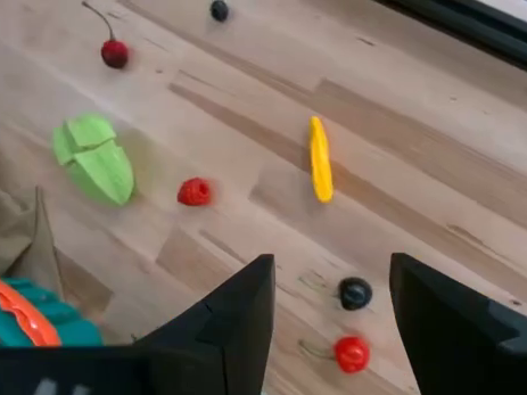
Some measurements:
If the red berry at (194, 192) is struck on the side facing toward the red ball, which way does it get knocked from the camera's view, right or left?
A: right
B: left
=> B: left
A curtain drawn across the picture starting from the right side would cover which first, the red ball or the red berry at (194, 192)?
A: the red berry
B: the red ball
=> B: the red ball
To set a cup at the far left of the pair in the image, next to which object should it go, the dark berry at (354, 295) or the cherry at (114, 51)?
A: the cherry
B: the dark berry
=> A: the cherry
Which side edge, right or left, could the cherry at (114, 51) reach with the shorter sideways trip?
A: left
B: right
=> A: left
